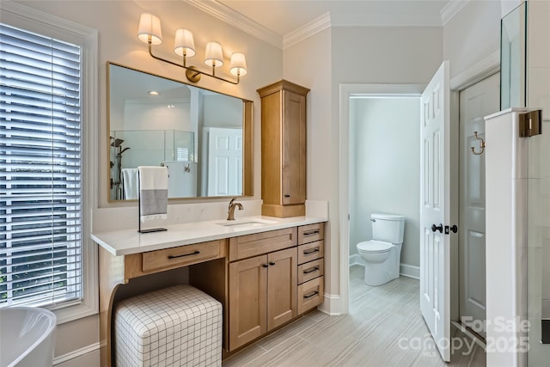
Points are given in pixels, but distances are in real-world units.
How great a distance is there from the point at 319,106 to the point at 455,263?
6.33 ft

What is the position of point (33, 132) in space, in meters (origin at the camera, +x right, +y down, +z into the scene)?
(-1.40, -0.29, 1.56)

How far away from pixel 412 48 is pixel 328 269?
226 centimetres

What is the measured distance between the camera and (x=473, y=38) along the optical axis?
7.12ft

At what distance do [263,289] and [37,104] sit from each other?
73.2 inches

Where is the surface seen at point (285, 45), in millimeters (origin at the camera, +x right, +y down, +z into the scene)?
(119, -1536, 2984)

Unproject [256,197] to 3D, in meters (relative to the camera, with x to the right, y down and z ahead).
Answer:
(-0.19, 0.14, 2.76)

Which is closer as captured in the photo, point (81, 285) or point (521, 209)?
point (521, 209)

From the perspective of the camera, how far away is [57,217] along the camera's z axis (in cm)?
165

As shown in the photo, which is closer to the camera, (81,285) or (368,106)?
(81,285)

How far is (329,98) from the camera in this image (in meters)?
2.62

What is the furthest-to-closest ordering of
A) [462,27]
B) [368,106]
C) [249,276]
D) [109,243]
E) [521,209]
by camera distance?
[368,106] → [462,27] → [249,276] → [109,243] → [521,209]

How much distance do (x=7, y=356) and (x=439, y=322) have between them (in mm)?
2513

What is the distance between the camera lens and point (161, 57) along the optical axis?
6.81 feet

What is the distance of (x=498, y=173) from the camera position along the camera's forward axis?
119cm

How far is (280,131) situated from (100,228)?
1.66 metres

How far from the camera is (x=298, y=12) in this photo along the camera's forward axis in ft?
8.30

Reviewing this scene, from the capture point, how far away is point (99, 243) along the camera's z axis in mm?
1567

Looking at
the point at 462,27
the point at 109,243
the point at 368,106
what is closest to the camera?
the point at 109,243

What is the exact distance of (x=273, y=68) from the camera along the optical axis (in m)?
2.93

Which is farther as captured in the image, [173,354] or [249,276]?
[249,276]

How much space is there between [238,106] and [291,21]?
1.01 meters

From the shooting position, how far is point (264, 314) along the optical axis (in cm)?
202
